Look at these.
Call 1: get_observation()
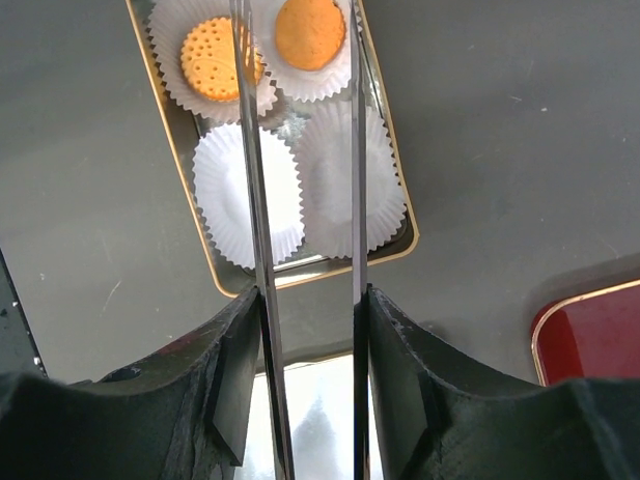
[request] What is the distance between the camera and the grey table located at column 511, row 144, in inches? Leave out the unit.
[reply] 9.8
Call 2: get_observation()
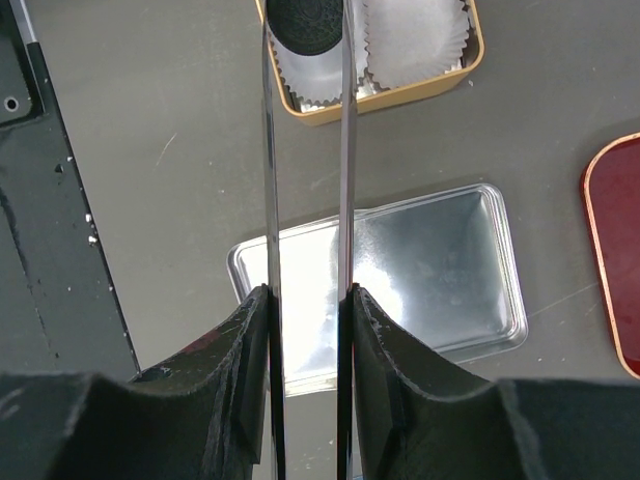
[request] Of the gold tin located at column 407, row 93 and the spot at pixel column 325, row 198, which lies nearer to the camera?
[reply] gold tin located at column 407, row 93
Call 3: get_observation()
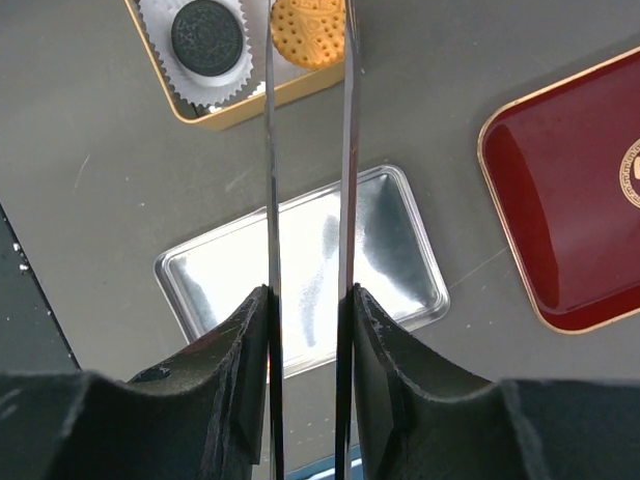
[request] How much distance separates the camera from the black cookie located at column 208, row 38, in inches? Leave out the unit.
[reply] 10.3
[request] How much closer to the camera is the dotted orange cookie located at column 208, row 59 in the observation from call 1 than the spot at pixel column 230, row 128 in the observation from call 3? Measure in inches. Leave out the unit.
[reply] 2.0
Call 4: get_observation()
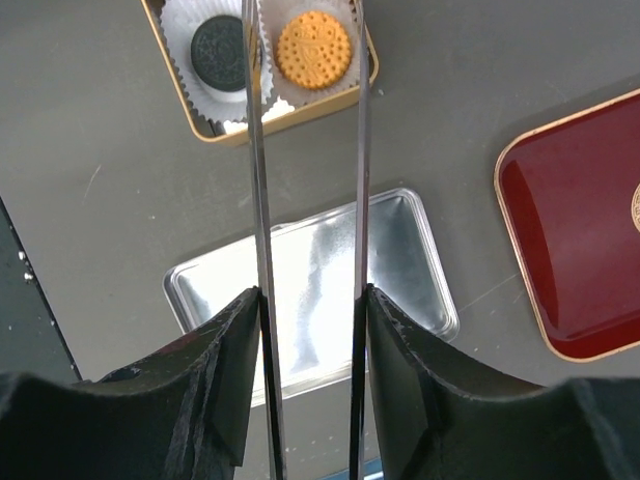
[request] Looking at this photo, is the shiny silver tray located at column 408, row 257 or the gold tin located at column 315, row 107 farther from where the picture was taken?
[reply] shiny silver tray
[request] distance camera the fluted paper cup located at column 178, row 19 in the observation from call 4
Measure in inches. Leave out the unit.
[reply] 9.8
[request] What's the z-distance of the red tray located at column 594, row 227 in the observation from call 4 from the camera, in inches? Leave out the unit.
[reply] 11.2
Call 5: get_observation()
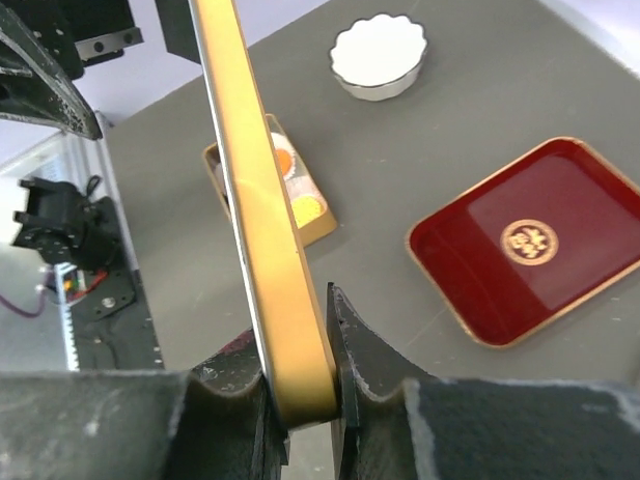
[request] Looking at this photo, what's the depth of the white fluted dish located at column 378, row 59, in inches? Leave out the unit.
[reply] 23.6
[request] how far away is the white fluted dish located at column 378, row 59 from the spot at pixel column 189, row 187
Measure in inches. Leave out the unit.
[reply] 13.5
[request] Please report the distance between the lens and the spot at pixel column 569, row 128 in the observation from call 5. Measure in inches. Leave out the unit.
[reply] 19.6
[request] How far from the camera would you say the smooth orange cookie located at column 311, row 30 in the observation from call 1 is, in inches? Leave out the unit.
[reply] 9.2
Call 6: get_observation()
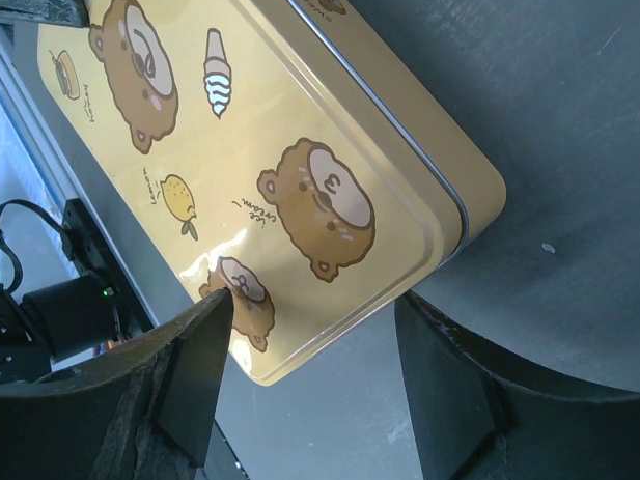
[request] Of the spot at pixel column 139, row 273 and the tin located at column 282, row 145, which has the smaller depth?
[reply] tin located at column 282, row 145
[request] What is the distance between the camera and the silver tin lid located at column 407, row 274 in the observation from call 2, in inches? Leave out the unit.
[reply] 11.4
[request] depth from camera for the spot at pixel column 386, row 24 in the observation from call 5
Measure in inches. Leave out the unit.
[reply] 23.6
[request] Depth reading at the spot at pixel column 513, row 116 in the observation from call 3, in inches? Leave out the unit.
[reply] 10.9
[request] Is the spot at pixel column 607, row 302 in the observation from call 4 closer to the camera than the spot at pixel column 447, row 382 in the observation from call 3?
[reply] Nope.
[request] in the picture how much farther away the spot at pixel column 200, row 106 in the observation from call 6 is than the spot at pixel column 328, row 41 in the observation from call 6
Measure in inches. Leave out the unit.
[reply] 0.8
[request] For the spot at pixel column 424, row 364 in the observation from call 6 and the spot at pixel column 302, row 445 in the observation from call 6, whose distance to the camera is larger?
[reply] spot at pixel column 302, row 445 in the observation from call 6
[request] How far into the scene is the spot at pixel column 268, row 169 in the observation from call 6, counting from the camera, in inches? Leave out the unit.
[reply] 4.8
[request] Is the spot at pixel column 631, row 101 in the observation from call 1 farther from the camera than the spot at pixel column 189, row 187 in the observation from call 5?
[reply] Nope.
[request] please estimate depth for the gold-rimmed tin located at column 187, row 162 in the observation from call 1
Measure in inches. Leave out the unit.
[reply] 8.9
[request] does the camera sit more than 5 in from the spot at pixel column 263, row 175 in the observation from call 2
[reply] Yep.
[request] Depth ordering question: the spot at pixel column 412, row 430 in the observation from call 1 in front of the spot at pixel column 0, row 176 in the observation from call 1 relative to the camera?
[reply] Yep.
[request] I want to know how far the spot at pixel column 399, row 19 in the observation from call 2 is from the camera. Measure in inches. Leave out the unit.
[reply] 10.1
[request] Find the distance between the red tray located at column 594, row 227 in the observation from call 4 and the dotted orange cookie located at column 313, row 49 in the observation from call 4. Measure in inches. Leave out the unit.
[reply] 9.1
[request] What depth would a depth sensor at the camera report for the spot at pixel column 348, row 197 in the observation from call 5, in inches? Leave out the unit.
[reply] 21.3
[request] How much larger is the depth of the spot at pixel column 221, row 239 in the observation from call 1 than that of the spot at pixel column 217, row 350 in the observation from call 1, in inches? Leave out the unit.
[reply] 5.8
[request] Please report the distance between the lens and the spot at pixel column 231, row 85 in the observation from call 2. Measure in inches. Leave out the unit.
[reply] 11.0
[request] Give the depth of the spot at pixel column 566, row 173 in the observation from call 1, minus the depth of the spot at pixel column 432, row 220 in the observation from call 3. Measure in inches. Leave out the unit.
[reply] -1.8
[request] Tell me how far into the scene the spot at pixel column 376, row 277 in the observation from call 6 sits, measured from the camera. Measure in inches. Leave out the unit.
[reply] 4.3
